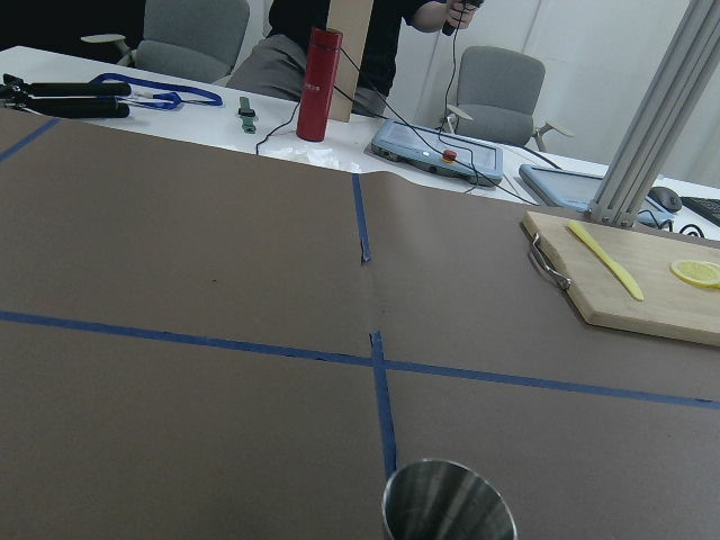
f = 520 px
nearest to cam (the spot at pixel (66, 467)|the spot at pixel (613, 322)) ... the spot at pixel (66, 467)
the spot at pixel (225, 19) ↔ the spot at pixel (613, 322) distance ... 1911 millimeters
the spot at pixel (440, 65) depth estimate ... 2498 millimeters
